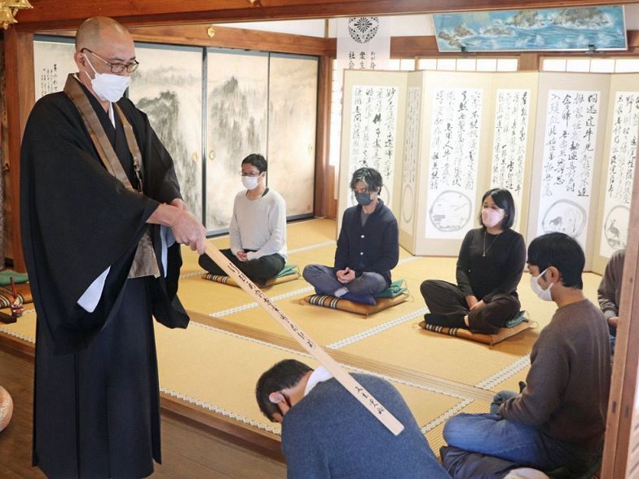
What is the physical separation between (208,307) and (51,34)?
2.54 metres

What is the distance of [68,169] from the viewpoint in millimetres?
2366

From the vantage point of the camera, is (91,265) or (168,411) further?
(168,411)

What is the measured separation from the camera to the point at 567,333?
2.58 metres

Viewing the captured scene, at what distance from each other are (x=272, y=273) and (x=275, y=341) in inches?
59.9

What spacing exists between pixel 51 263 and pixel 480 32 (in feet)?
18.8

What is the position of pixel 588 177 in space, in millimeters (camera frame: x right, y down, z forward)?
(2253, -521, 6444)

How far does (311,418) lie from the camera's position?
6.02 feet

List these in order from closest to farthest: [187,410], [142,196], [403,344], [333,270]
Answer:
[142,196] → [187,410] → [403,344] → [333,270]

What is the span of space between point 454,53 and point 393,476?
639cm

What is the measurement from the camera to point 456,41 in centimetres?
747

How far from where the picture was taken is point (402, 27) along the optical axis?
795cm

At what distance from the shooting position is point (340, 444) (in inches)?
72.1

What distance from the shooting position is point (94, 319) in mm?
2530

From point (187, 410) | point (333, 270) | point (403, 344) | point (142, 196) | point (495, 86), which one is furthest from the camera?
point (495, 86)

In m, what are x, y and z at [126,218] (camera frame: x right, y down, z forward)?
(-0.59, -0.06, 2.34)

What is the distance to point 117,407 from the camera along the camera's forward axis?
2.67m

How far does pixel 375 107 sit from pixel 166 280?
5083 millimetres

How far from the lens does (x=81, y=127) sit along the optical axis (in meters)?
2.48

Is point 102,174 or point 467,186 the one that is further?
point 467,186

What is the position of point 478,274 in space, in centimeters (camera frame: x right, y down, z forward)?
(104, 23, 501)

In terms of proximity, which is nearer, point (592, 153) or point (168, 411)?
point (168, 411)

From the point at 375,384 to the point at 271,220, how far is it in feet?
13.8
